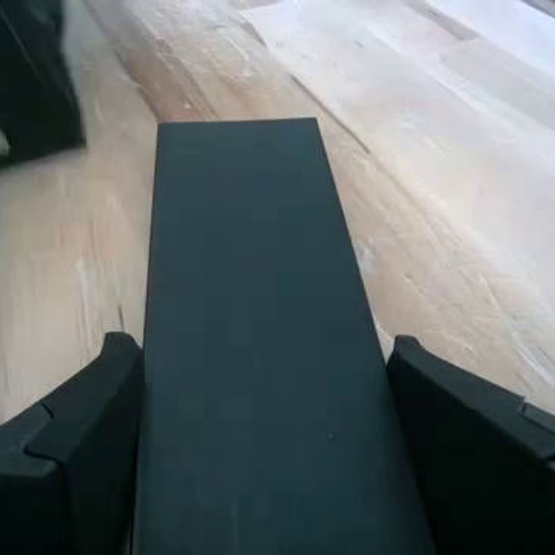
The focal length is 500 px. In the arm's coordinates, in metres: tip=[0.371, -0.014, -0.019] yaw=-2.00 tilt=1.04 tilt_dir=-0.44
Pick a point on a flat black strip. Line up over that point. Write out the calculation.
Flat black strip: at (252, 309)
Going straight down, the gripper lands at: (276, 364)
Error right in the picture ≈ -0.007 m
Error up in the picture ≈ 0.005 m
Picture right, in the arm's axes = (cos(yaw), sin(yaw)) = (cos(-2.00), sin(-2.00)) = (-0.416, -0.909)
Picture up, in the arm's axes = (-sin(yaw), cos(yaw)) = (0.909, -0.416)
Move = error right × picture right + error up × picture up = -0.007 × (-0.416, -0.909) + 0.005 × (0.909, -0.416) = (0.007, 0.004) m
Target = tip + move = (0.371, -0.014) + (0.007, 0.004) = (0.378, -0.010) m
Length of the move = √(0.007² + 0.004²) = 0.008 m
Lined up before moving (within 0.02 m)? 0.008 < 0.02, so yes
